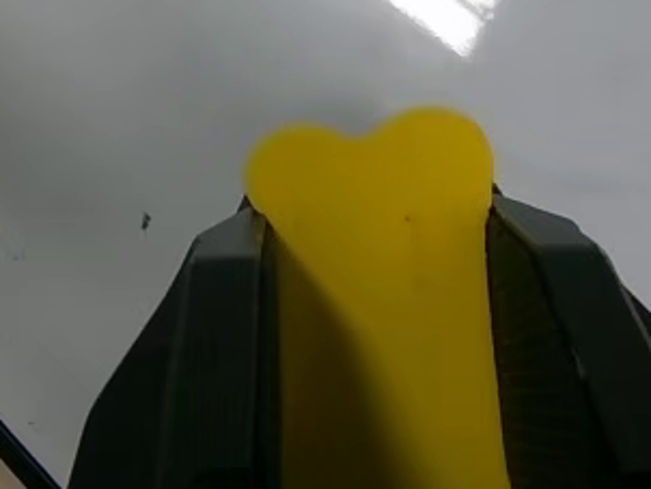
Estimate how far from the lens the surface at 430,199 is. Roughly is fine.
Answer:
10 centimeters
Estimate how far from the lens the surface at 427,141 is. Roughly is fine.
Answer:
10 centimeters
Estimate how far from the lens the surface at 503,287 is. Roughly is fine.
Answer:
9 centimeters
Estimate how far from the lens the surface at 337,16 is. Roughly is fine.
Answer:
14 centimeters
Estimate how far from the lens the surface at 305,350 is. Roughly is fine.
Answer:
9 centimeters
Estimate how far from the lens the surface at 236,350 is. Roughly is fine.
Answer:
7 centimeters
